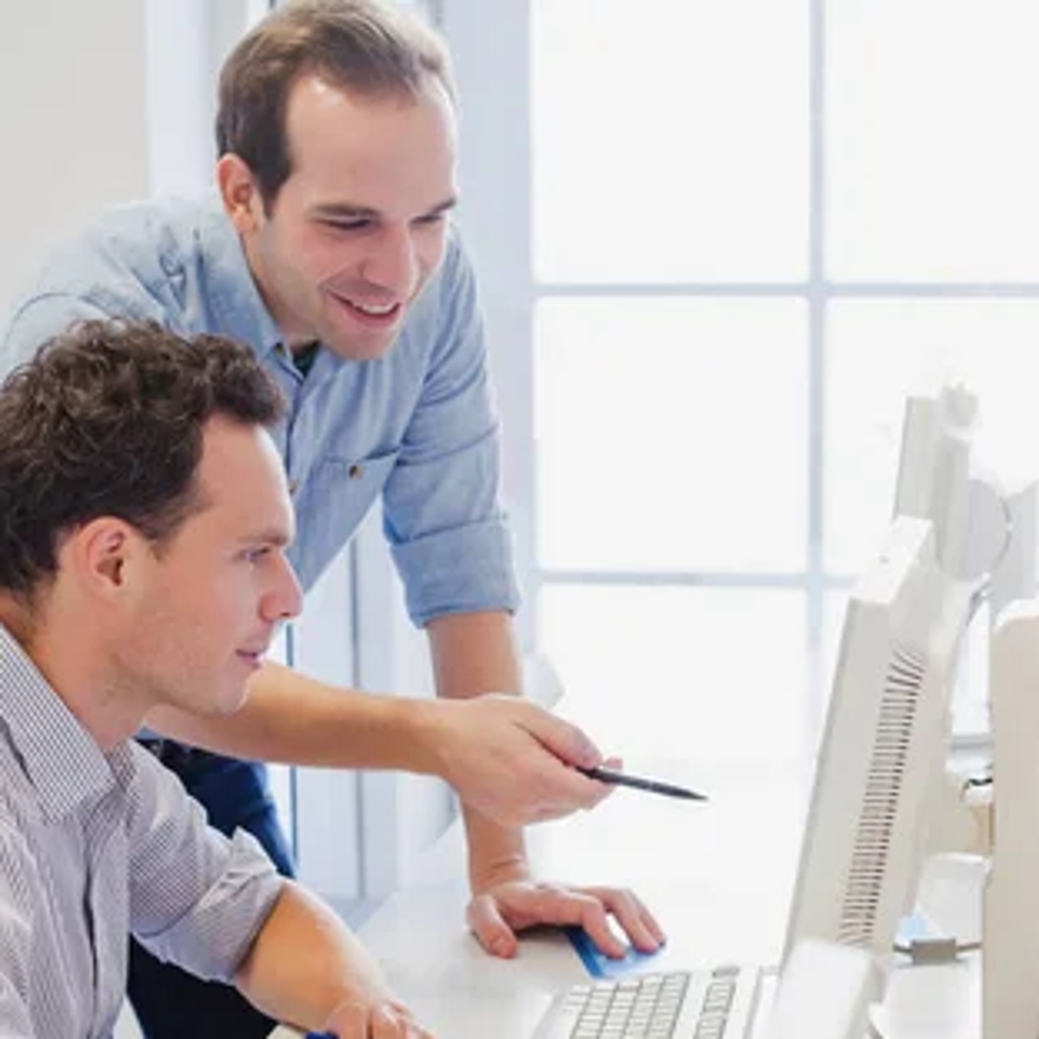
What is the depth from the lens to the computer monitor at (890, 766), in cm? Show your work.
Edges: (927, 521), (843, 946)
Actual span across the line of sight: about 22.1 cm
Span in pixels = sqrt((927 - 843)^2 + (946 - 521)^2) = 433 px
Focal length: about 2400 px
Depth = focal length * actual span / span in pixels = 2400 * 22.1 / 433 = 122.5 cm
